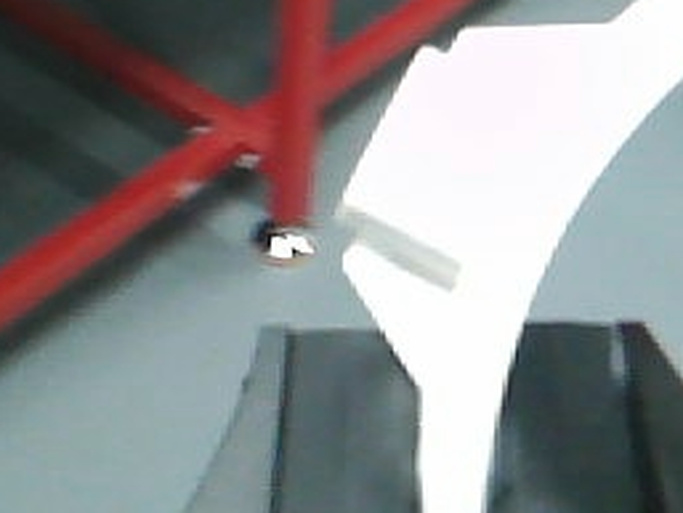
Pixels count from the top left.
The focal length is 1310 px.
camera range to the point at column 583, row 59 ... 0.12 metres
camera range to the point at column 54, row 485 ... 1.45 metres
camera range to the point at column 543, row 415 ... 0.10 metres
